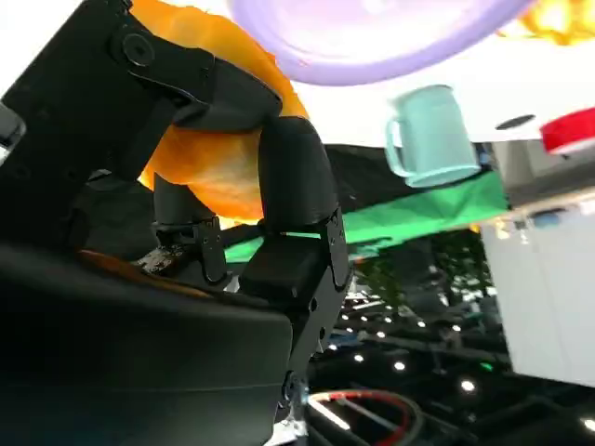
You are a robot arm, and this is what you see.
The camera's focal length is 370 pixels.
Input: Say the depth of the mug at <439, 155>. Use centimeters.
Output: 38.3 centimeters
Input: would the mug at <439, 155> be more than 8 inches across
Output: nope
